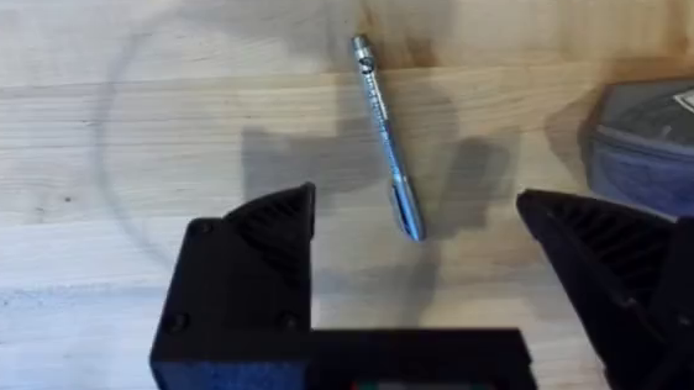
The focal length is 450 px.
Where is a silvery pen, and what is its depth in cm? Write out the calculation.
Position in the image: (388, 137)
Opposite edges: (356, 35), (417, 240)
Apparent span = √((417 - 356)² + (240 - 35)²) = 214 px
Real span ≈ 14.3 cm
Depth = focal length × real span / apparent span = 450 × 14.3 / 214 = 30.1 cm
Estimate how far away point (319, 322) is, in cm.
32.9
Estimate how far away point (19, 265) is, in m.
0.310
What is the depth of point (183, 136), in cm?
29.6
